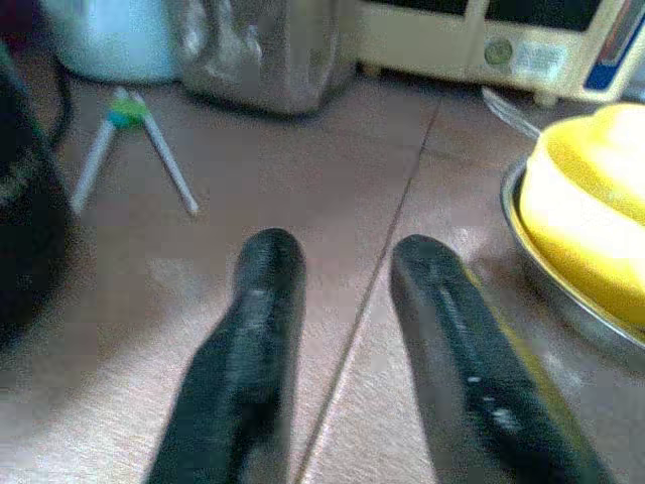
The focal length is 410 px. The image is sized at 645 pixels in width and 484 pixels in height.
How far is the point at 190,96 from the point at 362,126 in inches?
5.33

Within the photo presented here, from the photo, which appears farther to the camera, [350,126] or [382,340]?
[350,126]

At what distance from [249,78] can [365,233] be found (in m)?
0.14

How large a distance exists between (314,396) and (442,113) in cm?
25.9

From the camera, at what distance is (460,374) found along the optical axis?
2.39 inches

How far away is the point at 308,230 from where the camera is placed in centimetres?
20.8

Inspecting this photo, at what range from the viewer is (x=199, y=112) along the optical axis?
297 millimetres

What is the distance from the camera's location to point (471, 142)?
0.29m

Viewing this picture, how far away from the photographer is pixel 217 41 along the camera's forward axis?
10.15 inches

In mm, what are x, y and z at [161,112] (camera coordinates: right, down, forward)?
(-118, -94, 293)

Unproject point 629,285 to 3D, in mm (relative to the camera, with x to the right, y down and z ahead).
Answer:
(104, 15, 139)

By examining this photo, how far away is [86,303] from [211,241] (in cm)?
5.9

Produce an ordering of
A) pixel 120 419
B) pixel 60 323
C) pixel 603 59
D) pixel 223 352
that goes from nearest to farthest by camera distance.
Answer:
pixel 223 352 < pixel 120 419 < pixel 60 323 < pixel 603 59

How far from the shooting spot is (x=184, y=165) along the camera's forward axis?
244 mm

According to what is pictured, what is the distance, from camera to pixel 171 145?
26.0cm

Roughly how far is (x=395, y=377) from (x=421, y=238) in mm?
73

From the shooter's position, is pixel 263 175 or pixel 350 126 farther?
pixel 350 126

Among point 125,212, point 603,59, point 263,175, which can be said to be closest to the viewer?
point 125,212

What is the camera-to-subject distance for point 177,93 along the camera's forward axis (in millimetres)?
317

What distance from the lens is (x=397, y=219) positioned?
8.62 inches

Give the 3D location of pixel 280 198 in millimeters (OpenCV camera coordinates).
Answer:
(-25, -25, 227)

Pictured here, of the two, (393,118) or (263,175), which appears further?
(393,118)

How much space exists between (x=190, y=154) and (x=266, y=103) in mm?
62
